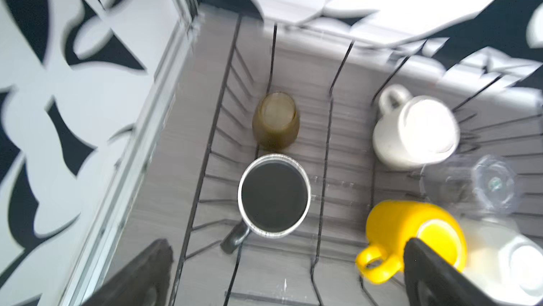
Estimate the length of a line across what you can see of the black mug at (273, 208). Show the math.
True size ≈ 7.3 cm
Edges: (237, 198), (304, 218)
Size in the image = √((304 − 237)² + (218 − 198)²) = 70 px
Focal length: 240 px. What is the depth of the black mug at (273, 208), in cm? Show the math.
Distance from the camera = focal length × true size ÷ size in the image = 240 × 7.3 ÷ 70 = 25.0 cm
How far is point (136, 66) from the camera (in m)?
0.399
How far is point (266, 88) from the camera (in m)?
0.427
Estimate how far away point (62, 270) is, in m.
0.350
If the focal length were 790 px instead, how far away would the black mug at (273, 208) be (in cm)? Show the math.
Distance from the camera = focal length × true size ÷ size in the image = 790 × 7.3 ÷ 70 = 82.4 cm
